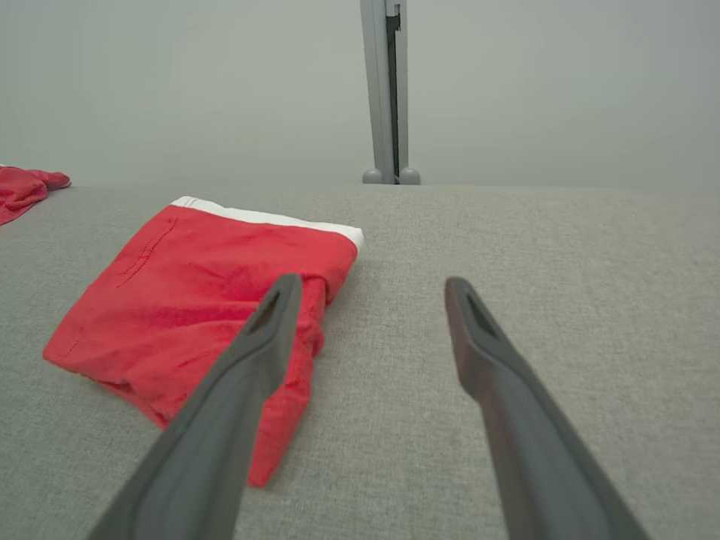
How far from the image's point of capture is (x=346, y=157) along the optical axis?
67.7 cm

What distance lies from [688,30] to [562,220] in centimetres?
40.1

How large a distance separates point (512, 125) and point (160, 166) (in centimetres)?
70.4

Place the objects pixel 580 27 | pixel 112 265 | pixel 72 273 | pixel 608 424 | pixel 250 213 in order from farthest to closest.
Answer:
pixel 580 27
pixel 72 273
pixel 250 213
pixel 112 265
pixel 608 424

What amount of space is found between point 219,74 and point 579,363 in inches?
26.96

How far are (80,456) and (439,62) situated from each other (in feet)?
1.998

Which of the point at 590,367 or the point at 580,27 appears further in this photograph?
the point at 580,27

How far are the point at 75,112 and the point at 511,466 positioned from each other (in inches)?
38.63

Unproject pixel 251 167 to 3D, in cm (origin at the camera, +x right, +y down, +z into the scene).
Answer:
(-21.6, -20.6, 74.0)

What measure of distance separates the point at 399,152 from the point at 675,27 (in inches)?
16.68

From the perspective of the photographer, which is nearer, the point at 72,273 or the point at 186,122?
the point at 72,273

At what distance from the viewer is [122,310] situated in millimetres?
208

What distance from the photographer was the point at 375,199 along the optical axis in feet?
1.231

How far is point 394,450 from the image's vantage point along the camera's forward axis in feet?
0.588

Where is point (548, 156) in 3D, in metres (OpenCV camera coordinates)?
(0.318, -0.193, 0.598)

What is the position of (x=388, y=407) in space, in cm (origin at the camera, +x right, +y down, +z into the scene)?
(1.5, 7.3, 19.5)

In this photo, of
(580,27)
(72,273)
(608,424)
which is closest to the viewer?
(608,424)

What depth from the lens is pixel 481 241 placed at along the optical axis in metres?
0.298

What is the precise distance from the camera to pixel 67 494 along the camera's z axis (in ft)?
0.605

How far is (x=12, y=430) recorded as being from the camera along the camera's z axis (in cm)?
21.3

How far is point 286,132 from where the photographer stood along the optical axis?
672 mm

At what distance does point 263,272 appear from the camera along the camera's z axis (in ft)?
0.716

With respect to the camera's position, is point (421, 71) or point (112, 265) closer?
point (112, 265)
